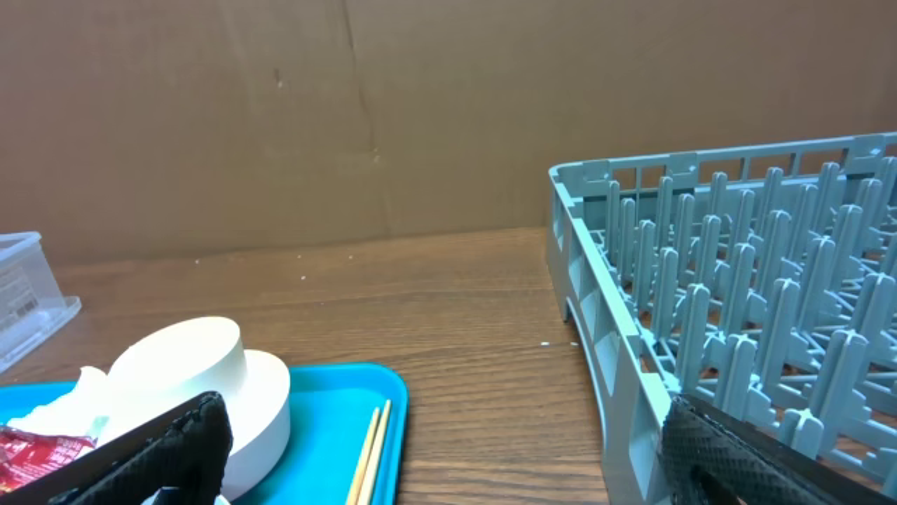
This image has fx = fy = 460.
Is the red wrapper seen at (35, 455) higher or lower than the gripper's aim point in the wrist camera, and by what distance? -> Down 189 millimeters
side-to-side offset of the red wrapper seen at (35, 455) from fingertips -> Left 286 millimeters
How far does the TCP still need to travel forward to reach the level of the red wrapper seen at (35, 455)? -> 154 millimeters
